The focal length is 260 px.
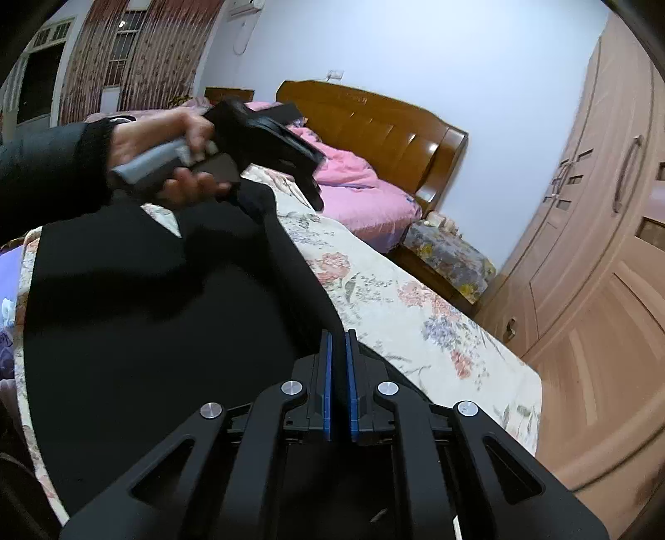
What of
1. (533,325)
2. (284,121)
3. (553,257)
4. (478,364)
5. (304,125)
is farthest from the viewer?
(304,125)

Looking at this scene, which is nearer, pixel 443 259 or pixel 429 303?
pixel 429 303

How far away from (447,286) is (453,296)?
0.231 ft

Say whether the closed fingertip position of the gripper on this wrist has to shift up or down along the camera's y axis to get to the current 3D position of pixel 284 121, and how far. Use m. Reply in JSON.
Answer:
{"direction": "up", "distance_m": 0.195}

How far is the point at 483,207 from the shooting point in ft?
4.58

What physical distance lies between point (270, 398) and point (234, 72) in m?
3.78

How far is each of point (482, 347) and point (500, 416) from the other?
0.12 m

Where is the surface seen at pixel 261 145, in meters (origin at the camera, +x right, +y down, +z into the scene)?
(-0.072, -0.124, 0.213)

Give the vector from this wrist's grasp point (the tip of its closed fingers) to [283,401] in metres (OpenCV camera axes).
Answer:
(-0.017, 0.001, -0.061)

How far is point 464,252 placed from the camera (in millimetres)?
1334

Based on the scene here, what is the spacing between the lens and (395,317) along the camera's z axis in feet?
1.10

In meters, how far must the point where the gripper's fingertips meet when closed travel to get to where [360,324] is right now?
0.18

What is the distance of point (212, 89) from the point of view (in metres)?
2.65

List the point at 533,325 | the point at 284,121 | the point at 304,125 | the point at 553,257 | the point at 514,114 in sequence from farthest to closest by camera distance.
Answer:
the point at 304,125 > the point at 514,114 > the point at 553,257 > the point at 533,325 > the point at 284,121

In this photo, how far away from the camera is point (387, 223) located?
1.14 metres

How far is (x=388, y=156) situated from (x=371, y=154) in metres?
0.12

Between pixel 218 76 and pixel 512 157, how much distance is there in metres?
3.80

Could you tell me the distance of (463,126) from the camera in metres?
1.29

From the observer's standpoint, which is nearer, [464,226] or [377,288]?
[377,288]

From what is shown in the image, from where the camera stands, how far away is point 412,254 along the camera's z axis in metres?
1.44

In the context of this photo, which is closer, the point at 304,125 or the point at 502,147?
the point at 502,147

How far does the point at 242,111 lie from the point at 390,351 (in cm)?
29.6

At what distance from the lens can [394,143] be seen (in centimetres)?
148.6

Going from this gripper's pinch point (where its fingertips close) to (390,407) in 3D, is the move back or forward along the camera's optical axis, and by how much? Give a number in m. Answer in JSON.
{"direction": "back", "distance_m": 0.059}

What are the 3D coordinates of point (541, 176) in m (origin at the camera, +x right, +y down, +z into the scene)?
(1.238, -0.597, 1.077)

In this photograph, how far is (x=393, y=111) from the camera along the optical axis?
145.5 centimetres

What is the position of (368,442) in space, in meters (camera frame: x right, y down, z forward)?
(0.010, 0.050, 0.064)
